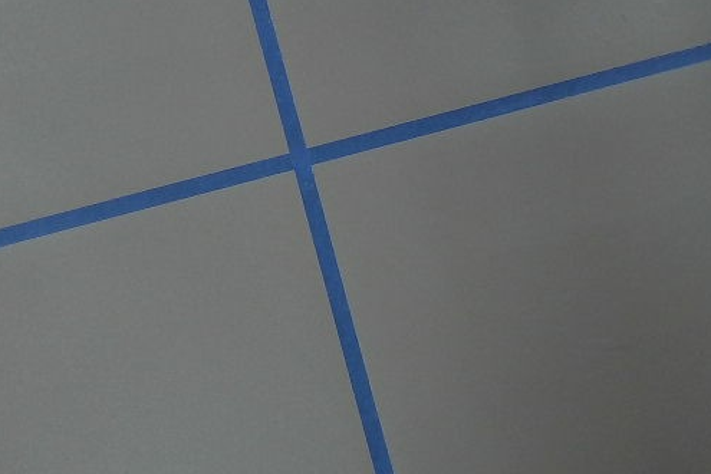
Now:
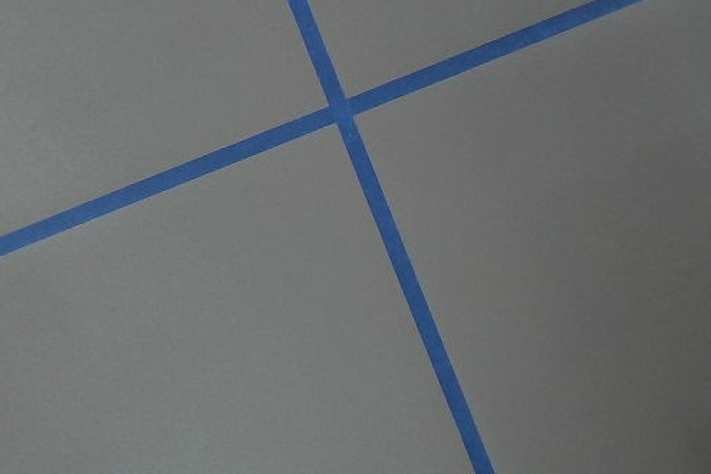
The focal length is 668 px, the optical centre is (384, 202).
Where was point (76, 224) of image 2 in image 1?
[26, 239]
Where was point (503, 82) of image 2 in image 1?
[457, 150]
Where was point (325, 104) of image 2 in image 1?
[286, 151]
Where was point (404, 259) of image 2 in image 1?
[344, 308]
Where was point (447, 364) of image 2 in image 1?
[374, 414]
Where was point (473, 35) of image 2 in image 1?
[434, 103]
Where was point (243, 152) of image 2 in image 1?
[200, 188]
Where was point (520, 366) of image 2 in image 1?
[444, 424]
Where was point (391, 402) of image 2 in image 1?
[315, 447]
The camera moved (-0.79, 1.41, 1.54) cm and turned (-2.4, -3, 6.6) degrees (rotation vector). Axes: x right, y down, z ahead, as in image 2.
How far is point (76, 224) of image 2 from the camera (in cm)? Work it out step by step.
Same point in image 1: (26, 239)
Lens distortion: small
Without the rotation = (26, 239) rotated by (2.4, 3, -6.6) degrees = (75, 248)
Shift in y = 248 - 224 = 24 px
Pixels from centre = 248 - 202 = 46 px
Depth = (focal length × move down - pixels from centre × move ahead) / shift = (668 × 1.41 - 46 × 1.54) / 24 = (941.88 - 70.84) / 24 = 871.04 / 24 = 36.3 cm
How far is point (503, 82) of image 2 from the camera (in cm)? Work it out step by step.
Same point in image 1: (457, 150)
Lens distortion: small
Without the rotation = (457, 150) rotated by (2.4, 3, -6.6) degrees = (485, 111)
Shift in y = 111 - 82 = 29 px
Pixels from centre = 111 - 202 = -91 px
Depth = (focal length × move down - pixels from centre × move ahead) / shift = (668 × 1.41 - (-91) × 1.54) / 29 = (941.88 - (-140.14)) / 29 = 1082.02 / 29 = 37.3 cm
